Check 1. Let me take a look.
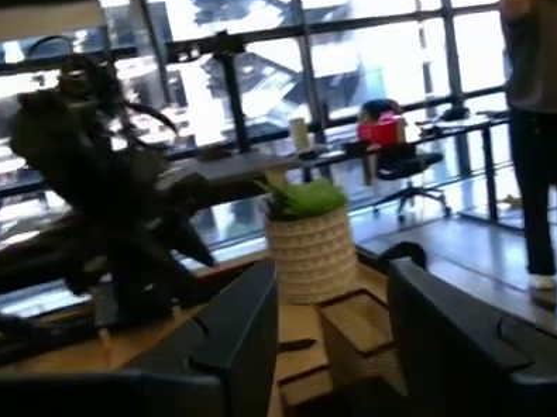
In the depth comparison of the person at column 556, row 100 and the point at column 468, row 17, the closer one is the person at column 556, row 100.
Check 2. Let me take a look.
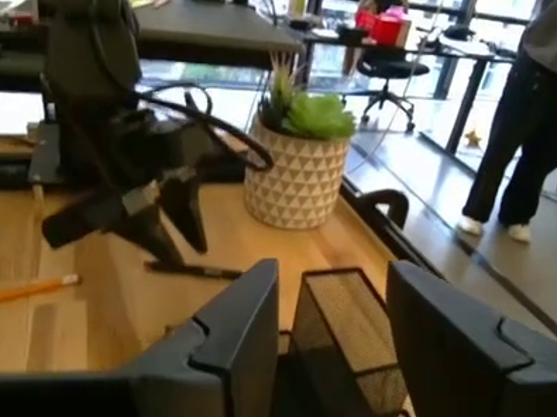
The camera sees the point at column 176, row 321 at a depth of 1.4 ft.
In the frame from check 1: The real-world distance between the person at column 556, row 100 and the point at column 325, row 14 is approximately 7.3 ft.
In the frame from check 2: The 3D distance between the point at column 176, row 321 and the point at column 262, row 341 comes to 1.2 ft.
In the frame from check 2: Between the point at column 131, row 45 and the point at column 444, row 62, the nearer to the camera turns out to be the point at column 131, row 45.
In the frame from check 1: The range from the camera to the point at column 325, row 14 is 12.2 ft.
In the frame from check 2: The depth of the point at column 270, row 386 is 0.3 ft.
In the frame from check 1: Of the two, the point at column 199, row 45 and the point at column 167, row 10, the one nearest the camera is the point at column 199, row 45.
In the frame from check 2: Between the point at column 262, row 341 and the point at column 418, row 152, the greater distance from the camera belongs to the point at column 418, row 152.
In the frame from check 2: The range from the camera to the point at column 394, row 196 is 2.1 ft.
